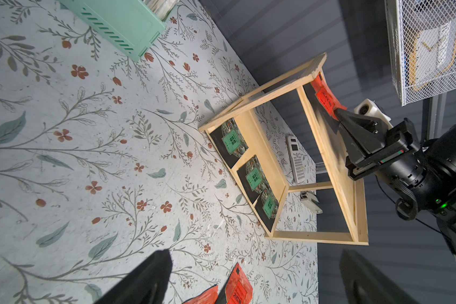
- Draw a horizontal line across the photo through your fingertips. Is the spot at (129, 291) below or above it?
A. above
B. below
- B.
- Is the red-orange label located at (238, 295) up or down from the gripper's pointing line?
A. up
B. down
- B.
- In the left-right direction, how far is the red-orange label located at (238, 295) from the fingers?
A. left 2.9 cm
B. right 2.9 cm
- A.
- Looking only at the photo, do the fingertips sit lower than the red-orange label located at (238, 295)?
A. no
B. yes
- A.
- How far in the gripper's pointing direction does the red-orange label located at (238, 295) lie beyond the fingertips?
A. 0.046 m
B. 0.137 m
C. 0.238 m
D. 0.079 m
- B.
